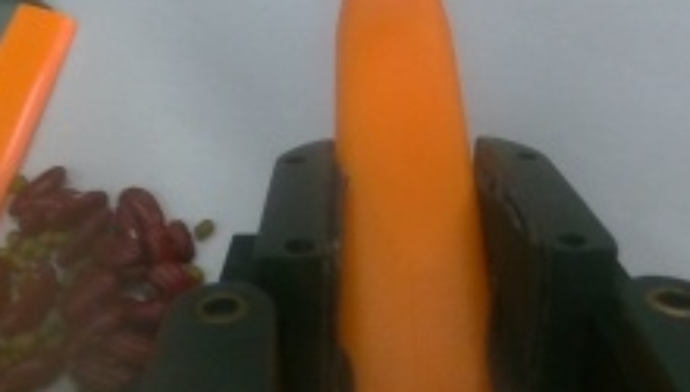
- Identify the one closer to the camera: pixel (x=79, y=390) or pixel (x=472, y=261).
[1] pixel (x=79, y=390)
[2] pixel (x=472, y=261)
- [2]
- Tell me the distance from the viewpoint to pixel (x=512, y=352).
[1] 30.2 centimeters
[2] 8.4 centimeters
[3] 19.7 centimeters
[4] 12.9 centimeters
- [2]
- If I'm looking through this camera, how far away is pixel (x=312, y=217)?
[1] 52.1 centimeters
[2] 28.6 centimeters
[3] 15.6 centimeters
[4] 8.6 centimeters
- [4]
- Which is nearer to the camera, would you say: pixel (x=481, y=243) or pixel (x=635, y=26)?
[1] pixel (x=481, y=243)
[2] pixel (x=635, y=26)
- [1]
